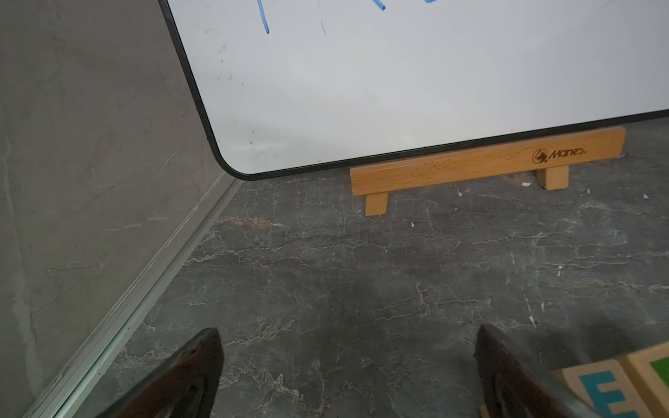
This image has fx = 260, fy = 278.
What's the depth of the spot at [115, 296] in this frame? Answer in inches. approx. 11.2 inches
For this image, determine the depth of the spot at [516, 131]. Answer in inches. approx. 7.5 inches
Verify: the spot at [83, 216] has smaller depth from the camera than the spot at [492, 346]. no
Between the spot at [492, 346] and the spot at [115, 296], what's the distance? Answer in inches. approx. 13.5 inches
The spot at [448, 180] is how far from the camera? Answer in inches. approx. 7.3 inches
